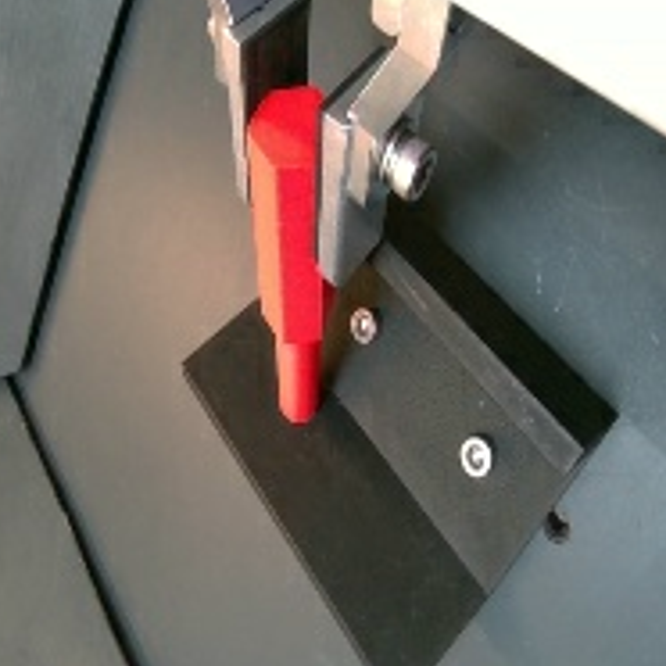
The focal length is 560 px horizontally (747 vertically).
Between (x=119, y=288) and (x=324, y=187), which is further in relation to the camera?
(x=119, y=288)

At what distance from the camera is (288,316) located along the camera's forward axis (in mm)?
165

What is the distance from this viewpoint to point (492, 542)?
0.598 ft

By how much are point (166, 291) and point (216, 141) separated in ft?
0.208

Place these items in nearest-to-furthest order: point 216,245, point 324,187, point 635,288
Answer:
point 324,187 → point 635,288 → point 216,245

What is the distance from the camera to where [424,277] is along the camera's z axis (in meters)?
0.149

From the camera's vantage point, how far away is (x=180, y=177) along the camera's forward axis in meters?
0.268

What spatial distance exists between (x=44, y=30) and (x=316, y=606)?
0.844ft

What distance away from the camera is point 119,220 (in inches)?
11.66

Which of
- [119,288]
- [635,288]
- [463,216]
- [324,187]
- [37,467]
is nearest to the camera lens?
[324,187]

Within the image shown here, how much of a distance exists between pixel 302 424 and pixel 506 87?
0.360ft

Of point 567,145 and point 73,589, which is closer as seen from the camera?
point 567,145

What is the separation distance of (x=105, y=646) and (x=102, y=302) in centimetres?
14.3

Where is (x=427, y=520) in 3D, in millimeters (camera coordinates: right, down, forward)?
(32, 48, 193)

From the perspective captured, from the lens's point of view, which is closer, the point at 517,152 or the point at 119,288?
the point at 517,152

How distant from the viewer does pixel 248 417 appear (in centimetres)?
20.7

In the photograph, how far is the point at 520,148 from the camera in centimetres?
18.1

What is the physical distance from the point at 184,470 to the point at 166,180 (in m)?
0.110

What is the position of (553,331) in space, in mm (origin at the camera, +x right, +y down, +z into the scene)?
(67, 0, 177)

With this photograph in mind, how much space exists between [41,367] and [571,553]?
0.315m

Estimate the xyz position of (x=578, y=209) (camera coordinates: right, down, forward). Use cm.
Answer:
(7.2, -2.8, 17.2)

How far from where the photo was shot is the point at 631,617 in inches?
6.60

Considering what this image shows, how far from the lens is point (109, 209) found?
0.302 meters
